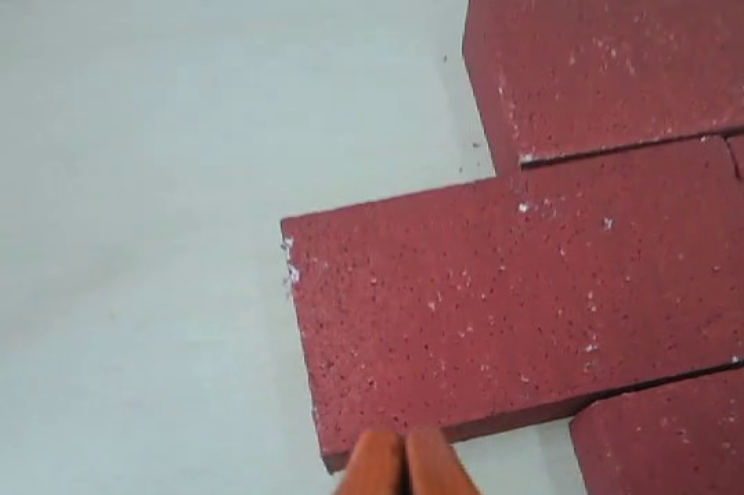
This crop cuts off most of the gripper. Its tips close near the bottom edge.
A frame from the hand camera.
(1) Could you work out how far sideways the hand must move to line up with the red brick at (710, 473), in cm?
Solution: 13.3 cm right, more or less.
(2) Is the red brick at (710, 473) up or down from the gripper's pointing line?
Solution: Move down.
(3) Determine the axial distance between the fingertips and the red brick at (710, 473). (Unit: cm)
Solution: 15.0 cm in the pointing direction.
